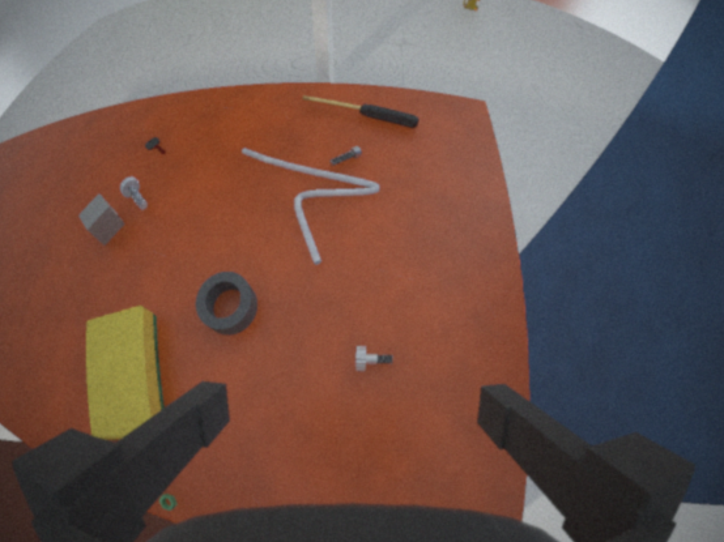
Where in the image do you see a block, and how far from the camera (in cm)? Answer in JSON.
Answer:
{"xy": [101, 220], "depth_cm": 27.1}

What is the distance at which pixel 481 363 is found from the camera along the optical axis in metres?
0.250

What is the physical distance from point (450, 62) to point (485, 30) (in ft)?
2.776

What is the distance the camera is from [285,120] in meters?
0.370

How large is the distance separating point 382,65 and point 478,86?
1.851 feet

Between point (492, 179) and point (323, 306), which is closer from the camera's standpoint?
point (323, 306)

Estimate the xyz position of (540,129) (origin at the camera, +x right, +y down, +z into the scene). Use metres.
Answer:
(0.941, -0.757, 1.452)

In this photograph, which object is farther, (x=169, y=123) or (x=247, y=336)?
(x=169, y=123)

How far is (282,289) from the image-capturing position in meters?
0.275

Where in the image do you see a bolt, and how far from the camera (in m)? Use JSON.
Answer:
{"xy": [370, 358], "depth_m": 0.238}

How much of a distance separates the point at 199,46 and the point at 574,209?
8.536 ft

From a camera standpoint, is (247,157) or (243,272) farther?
(247,157)

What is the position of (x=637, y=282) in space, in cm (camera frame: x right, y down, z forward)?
(40.2, 1.3, 36.0)

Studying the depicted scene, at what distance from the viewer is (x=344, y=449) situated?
0.220m

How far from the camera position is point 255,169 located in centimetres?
33.4

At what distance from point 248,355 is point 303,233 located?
119 millimetres

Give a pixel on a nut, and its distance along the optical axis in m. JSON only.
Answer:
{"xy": [171, 500], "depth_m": 0.186}

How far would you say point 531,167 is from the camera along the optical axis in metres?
1.316

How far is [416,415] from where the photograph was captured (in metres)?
0.232

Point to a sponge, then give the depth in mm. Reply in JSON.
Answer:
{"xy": [123, 371], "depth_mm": 211}

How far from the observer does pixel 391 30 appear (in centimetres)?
188.1
